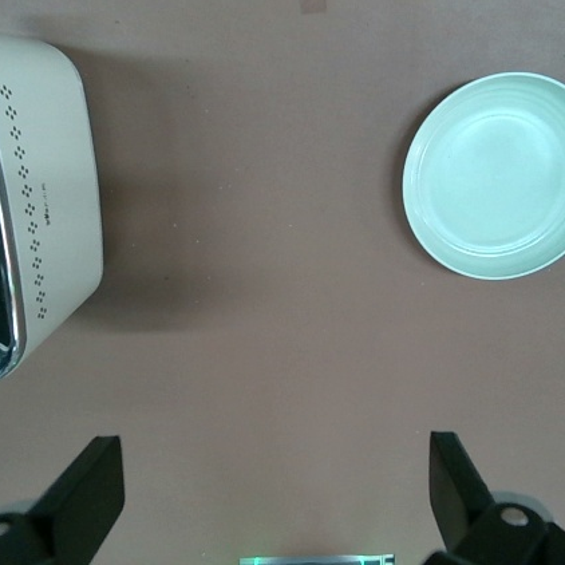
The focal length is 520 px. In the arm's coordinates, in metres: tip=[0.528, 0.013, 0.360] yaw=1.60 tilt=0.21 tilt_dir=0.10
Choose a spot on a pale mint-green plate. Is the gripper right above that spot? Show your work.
Pale mint-green plate: at (505, 173)
Where the gripper would land: (295, 202)
Error right in the image ~ 0.207 m
Error up in the image ~ 0.026 m
Image right, in the arm's axes = (cos(yaw), sin(yaw)) = (cos(1.60), sin(1.60)) = (-0.029, 1.000)
Image up, in the arm's axes = (-sin(yaw), cos(yaw)) = (-1.000, -0.029)
Move = error right * image right + error up * image up = 0.207 * (-0.029, 1.000) + 0.026 * (-1.000, -0.029) = (-0.032, 0.206) m
New position = tip + move = (0.528, 0.013) + (-0.032, 0.206) = (0.496, 0.219) m
Distance to move = sqrt((-0.032)**2 + 0.206**2) = 0.208 m
Lined up (within 0.02 m)? 0.208 >= 0.02, so no
